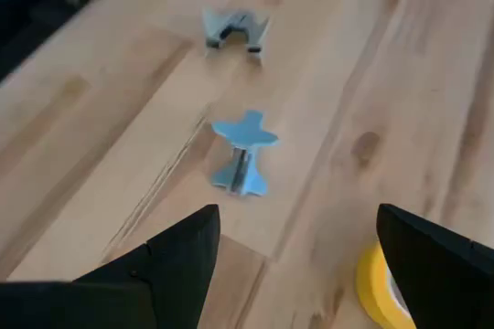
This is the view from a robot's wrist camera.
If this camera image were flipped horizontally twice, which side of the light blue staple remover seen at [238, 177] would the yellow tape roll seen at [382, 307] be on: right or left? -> Right.
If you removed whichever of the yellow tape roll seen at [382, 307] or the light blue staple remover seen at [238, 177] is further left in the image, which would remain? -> The yellow tape roll.
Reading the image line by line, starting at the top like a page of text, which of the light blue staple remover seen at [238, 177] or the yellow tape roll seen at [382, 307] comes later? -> The yellow tape roll.
